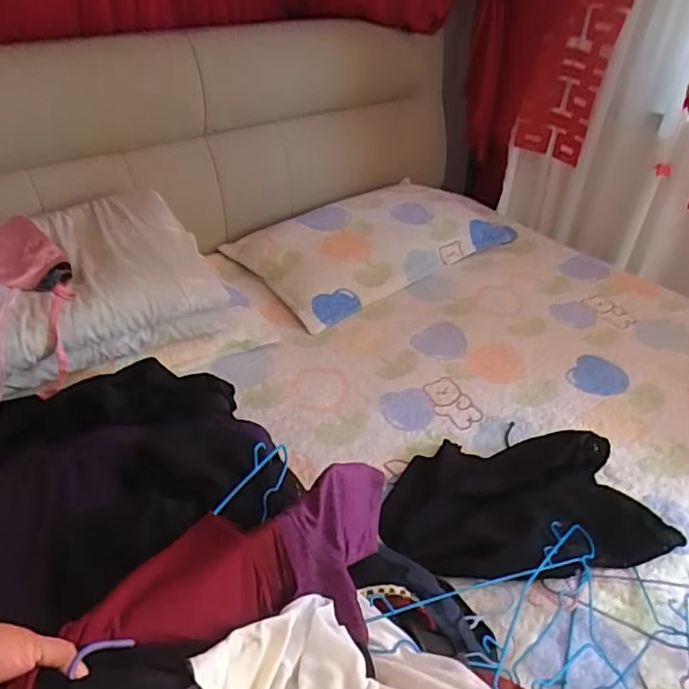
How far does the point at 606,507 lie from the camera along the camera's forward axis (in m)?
0.924

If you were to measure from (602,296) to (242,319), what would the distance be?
37.61 inches

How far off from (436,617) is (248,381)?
0.653 meters

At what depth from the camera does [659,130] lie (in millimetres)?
1697

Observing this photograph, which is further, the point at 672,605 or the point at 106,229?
the point at 106,229

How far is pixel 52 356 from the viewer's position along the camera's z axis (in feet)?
3.557

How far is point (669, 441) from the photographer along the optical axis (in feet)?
3.696

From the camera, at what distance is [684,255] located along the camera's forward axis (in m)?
1.690

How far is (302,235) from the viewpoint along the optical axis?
158.1 centimetres

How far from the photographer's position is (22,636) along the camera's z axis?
1.404 feet

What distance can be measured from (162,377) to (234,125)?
2.909 ft

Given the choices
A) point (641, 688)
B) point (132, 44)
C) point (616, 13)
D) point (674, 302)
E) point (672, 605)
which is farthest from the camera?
point (616, 13)

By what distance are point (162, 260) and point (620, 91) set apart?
55.54 inches

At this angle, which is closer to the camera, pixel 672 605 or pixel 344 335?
pixel 672 605

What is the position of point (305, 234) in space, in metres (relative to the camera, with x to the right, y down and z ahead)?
(-0.107, -0.295, 1.598)

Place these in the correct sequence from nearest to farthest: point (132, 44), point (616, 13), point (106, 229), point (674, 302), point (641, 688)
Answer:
point (641, 688) → point (106, 229) → point (132, 44) → point (674, 302) → point (616, 13)

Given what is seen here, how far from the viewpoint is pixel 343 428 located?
45.04 inches

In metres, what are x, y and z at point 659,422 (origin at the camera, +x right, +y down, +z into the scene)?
(0.637, 0.161, 1.175)

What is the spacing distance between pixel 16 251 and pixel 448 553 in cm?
103.5

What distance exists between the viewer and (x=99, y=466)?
727 mm

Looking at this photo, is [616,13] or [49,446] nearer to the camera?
[49,446]

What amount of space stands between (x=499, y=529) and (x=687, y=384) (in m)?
0.667

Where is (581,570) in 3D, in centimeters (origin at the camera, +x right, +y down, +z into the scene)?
(36.2, 34.7, 86.4)
